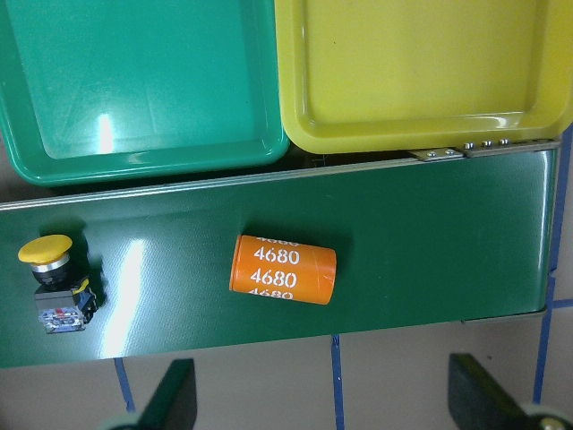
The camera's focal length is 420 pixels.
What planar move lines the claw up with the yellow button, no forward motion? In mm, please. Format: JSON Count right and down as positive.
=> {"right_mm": -204, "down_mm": -11}
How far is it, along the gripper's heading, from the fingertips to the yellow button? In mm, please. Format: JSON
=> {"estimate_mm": 168}
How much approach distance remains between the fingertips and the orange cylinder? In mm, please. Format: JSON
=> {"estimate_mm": 168}
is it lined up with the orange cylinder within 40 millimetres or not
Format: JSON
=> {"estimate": true}
